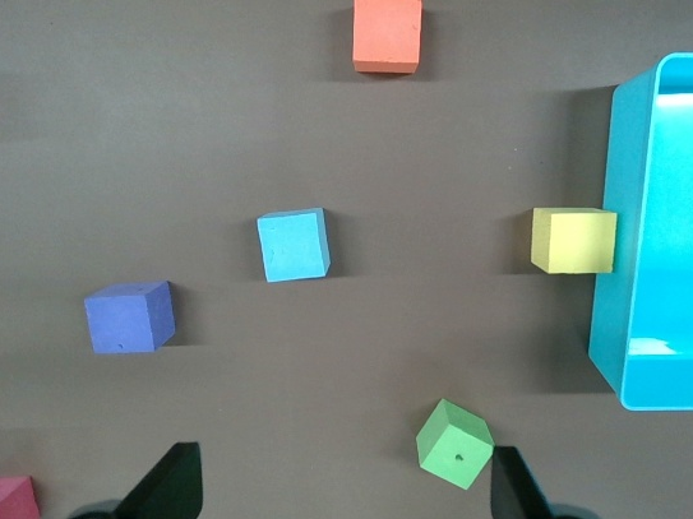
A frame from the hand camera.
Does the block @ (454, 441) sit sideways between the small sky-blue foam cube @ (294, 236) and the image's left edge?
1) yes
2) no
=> 2
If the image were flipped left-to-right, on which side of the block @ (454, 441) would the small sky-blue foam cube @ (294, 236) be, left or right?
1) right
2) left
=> 1
